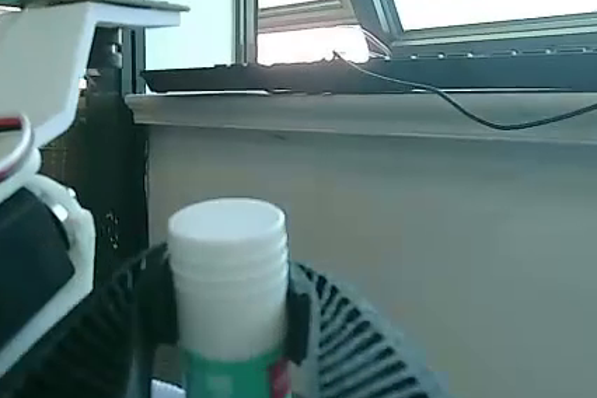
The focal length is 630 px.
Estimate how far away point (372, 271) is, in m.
0.499
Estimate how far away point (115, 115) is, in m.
0.693
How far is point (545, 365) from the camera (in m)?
0.413
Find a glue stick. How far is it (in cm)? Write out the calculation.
Position in the image: (226, 241)
Edge pixels: (179, 343), (283, 340)
Size in pixels = √((283 - 179)² + (343 - 340)²) = 104 px
Actual size ≈ 1.9 cm
Distance = focal length · actual size / size in pixels = 630 · 1.9 / 104 = 11.5 cm
